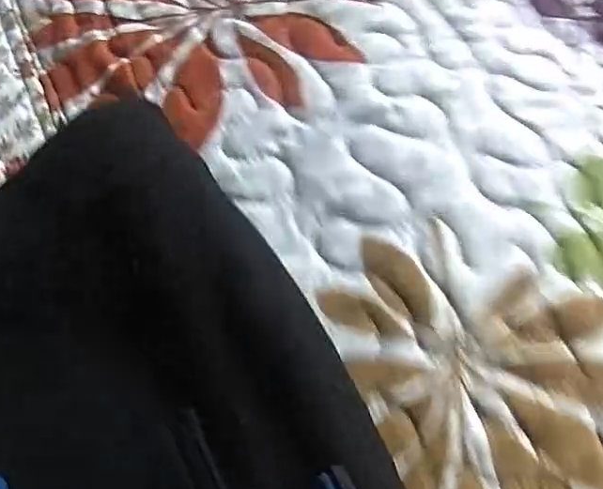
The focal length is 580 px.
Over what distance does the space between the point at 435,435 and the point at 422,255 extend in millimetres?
67

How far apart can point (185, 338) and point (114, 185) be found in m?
0.07

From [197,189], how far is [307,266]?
51 millimetres

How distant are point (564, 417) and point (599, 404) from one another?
0.02m

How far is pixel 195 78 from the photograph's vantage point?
0.25 m

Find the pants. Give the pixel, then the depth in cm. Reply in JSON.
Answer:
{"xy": [123, 403], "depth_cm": 18.9}

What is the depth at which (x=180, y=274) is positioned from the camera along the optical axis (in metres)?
0.20

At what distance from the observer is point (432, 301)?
0.22 m

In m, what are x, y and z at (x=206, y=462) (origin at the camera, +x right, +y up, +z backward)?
(-0.031, -0.073, -0.182)

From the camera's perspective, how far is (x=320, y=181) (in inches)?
9.14

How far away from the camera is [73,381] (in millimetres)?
194

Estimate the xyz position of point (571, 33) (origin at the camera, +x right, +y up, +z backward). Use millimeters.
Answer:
(141, 108, -255)

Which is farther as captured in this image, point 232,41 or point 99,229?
point 232,41

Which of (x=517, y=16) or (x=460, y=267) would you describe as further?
(x=517, y=16)

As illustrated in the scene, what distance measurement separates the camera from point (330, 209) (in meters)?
0.23

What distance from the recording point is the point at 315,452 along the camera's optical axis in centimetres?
18.6

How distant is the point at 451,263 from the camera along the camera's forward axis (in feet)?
0.72
